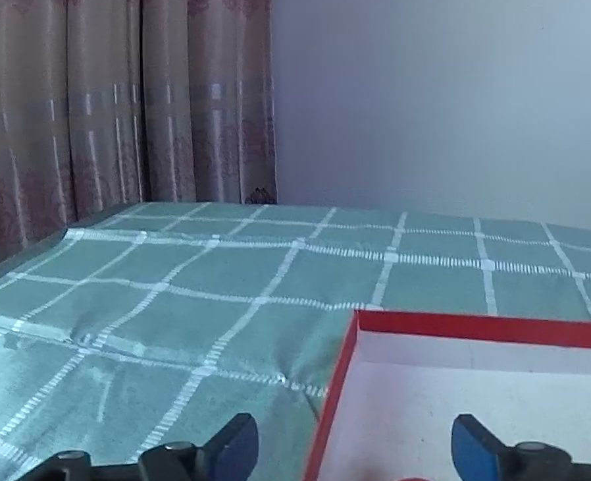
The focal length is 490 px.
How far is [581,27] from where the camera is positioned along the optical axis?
0.87 meters

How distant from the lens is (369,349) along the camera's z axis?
0.932 feet

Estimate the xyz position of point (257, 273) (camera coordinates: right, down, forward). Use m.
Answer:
(-0.033, 0.028, 0.429)

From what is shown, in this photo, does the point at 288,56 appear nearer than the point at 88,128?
No

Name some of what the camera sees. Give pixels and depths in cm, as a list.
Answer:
- red tray [561, 333]: 26.1 cm

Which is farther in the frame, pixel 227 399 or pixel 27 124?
pixel 27 124

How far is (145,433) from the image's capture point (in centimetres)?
23.5

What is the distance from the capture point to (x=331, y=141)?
1258 millimetres

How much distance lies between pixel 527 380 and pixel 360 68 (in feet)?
3.40

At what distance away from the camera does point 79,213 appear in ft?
2.82

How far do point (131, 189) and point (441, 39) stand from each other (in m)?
0.75

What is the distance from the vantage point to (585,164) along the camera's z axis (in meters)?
0.94

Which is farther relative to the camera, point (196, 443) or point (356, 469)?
point (196, 443)

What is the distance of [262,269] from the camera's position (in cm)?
43.8

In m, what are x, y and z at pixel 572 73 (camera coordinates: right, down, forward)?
(0.584, -0.386, 0.907)

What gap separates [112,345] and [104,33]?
0.69 metres

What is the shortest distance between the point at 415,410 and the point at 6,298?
0.37 meters

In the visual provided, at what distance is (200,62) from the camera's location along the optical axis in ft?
3.71
